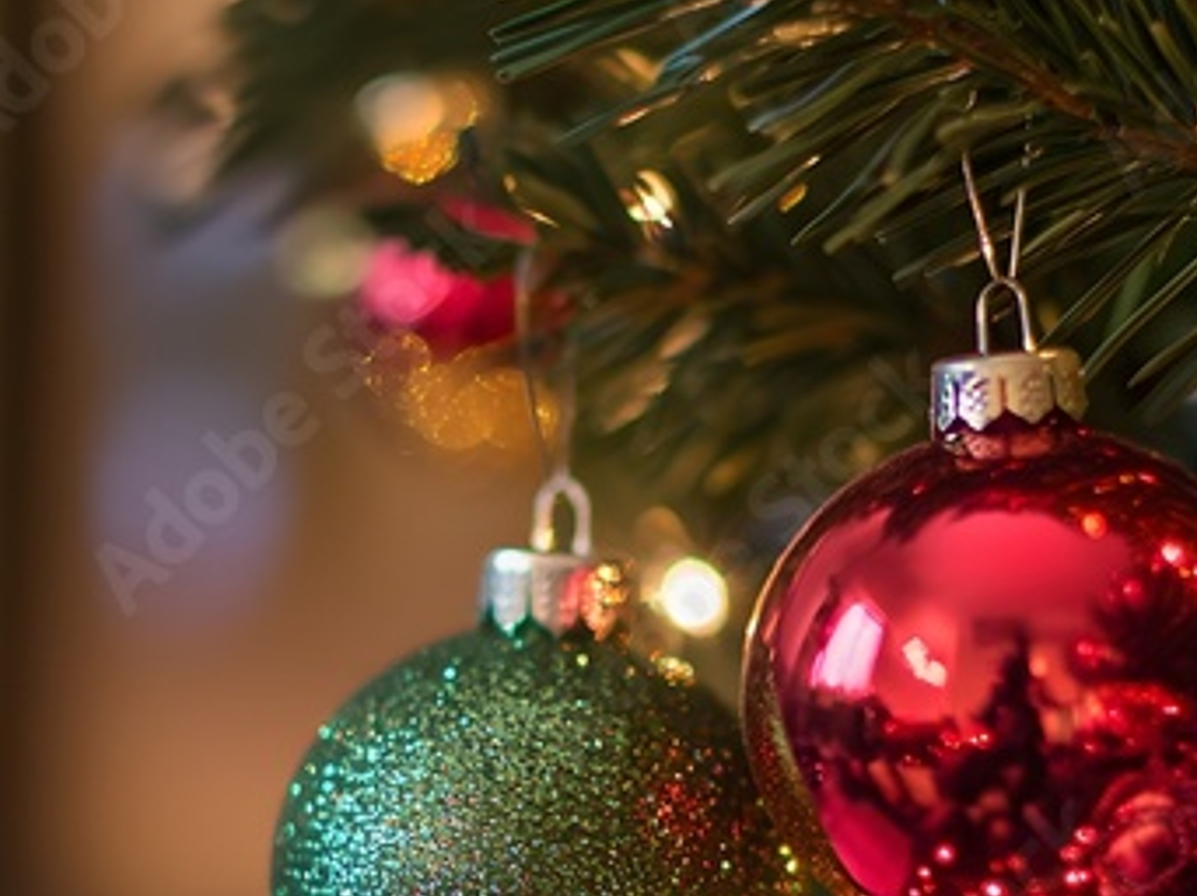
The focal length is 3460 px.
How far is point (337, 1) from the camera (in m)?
0.638
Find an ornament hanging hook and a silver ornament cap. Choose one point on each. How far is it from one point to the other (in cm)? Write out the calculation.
Ornament hanging hook: at (995, 267), depth ≈ 44.8 cm
Silver ornament cap: at (1002, 379), depth ≈ 44.3 cm
Difference in the image plane ≈ 1.5 cm
Depth difference = 44.8 − 44.3 = 0.5 cm
Total distance = √(difference in the image plane² + depth difference²) = √(1.5² + 0.5²) = 1.6 cm
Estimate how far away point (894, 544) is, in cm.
42.7
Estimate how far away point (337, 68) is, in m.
0.647
